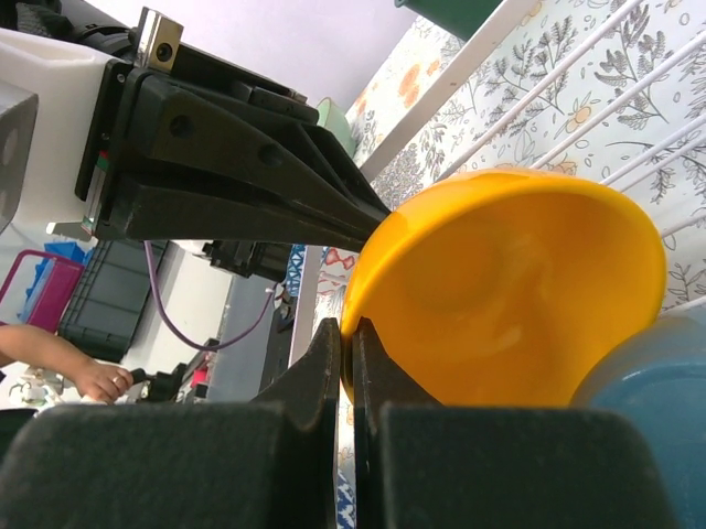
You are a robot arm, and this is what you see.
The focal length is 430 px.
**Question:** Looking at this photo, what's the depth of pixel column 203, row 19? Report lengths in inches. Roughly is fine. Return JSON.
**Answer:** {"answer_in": 26}

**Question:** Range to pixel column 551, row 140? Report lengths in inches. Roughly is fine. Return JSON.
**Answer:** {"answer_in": 11}

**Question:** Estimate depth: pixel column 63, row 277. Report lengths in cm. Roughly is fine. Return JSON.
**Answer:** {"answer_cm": 222}

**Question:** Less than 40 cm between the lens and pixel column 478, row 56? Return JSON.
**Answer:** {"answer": true}

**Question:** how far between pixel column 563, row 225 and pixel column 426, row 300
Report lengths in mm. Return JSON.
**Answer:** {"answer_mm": 59}

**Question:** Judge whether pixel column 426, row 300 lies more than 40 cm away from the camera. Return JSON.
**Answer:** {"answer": false}

